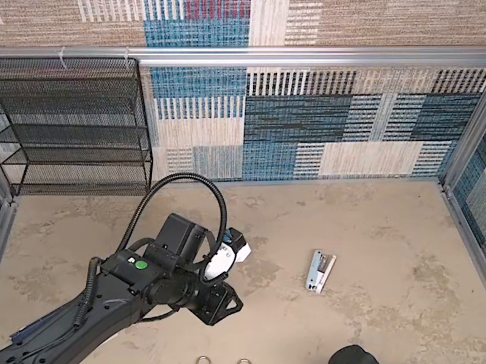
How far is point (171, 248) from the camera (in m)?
0.633
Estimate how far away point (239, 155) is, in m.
1.224
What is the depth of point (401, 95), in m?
1.097
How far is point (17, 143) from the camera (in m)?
1.125
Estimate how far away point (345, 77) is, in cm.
105.3
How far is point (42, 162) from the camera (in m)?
1.177
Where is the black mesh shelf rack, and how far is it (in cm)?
(61, 126), 113.2 cm
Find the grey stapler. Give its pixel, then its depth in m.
(322, 264), 1.050 m
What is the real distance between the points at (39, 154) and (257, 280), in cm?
64.1
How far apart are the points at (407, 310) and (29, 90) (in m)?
0.972
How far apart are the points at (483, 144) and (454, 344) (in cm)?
51.7
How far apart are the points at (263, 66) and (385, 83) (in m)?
0.292
